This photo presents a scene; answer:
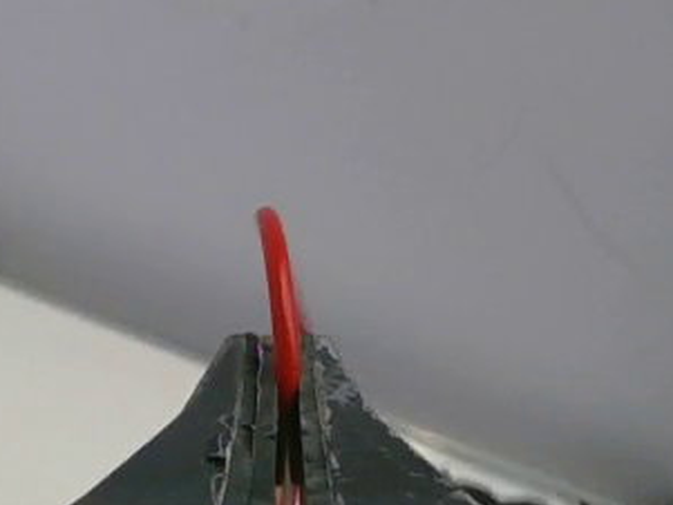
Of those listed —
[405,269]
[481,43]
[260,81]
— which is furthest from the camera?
[405,269]

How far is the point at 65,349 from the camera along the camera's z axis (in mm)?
797

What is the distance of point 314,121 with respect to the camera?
689mm

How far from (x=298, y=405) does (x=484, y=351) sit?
26.56 inches

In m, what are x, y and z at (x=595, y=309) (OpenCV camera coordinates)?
(0.189, 0.041, 0.718)

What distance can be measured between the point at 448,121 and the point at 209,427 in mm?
573

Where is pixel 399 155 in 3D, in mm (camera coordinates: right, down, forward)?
(43, -69, 686)

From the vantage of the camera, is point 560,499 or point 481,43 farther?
point 560,499

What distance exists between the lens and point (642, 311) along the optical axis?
0.707 m

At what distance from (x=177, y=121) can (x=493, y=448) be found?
38.2cm

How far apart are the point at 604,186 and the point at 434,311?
17.5 centimetres

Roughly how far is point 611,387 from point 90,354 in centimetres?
41.8

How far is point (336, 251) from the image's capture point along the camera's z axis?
75.5cm

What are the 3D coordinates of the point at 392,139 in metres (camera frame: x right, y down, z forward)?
(0.038, -0.079, 0.678)

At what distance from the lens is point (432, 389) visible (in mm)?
813

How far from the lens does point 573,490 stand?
824 mm

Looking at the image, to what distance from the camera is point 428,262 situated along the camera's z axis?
2.415 ft

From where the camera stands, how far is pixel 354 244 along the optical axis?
0.746 metres

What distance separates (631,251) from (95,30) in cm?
41.2

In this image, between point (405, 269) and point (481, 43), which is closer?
point (481, 43)

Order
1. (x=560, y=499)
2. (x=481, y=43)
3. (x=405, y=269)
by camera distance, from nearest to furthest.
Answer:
(x=481, y=43), (x=405, y=269), (x=560, y=499)

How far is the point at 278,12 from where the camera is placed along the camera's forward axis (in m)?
0.644
